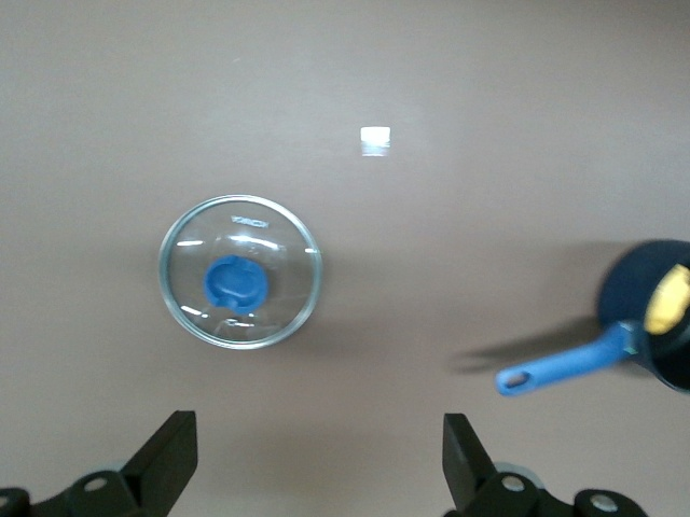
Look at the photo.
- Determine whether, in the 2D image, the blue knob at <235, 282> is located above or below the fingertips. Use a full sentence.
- The blue knob at <235, 282> appears above the fingertips in the 2D image.
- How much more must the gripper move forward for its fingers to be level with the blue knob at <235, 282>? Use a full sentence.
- The approach depth from the fingertips to the blue knob at <235, 282> is about 24.4 cm.
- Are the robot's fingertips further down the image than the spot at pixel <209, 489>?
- No.
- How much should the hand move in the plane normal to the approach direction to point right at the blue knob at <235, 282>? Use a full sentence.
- To line the gripper up with the blue knob at <235, 282> in its own frame, it should move 10.0 cm left and 2.2 cm up.
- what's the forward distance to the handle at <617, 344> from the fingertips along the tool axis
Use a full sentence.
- In the pointing direction, the distance still to close between the jaws and the handle at <617, 344> is 26.7 cm.
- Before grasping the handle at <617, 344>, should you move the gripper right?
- yes
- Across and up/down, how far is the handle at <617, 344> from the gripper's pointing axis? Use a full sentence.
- To line the gripper up with the handle at <617, 344> in its own frame, it should move 29.1 cm right and 4.6 cm down.
